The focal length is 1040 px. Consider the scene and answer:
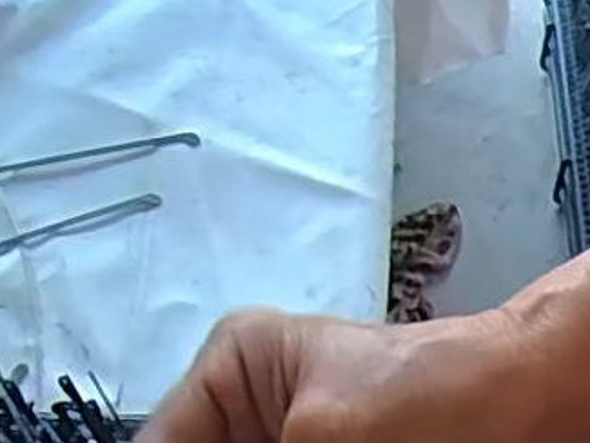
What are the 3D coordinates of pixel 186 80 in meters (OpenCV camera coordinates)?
(-0.061, -0.079, 0.588)

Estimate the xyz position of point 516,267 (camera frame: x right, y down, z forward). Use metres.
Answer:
(0.244, 0.051, 1.140)

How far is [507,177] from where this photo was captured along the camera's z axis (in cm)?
123.4

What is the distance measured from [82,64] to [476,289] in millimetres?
624

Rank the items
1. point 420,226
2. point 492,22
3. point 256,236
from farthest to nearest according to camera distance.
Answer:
point 420,226, point 492,22, point 256,236

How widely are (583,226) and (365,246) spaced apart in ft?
2.157

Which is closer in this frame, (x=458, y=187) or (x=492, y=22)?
(x=492, y=22)

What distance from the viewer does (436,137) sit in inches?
50.03

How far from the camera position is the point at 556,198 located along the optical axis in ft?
3.941

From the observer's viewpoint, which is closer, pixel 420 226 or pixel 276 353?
pixel 276 353

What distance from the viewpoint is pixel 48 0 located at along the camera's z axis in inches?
25.10

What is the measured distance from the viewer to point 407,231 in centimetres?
117.0

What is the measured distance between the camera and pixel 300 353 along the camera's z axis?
27.8 cm

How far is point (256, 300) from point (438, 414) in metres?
0.249

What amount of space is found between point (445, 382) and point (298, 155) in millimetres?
302

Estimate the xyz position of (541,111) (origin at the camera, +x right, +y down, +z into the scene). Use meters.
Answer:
(0.315, -0.140, 1.316)

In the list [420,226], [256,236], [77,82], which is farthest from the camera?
[420,226]

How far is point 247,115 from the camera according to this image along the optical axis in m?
0.574

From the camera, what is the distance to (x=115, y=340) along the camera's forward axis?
49.4cm

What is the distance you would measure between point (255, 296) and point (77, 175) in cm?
12.4

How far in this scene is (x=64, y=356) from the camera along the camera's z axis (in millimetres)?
490

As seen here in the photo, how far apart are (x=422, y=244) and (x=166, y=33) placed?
0.610 meters

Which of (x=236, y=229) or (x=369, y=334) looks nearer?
(x=369, y=334)
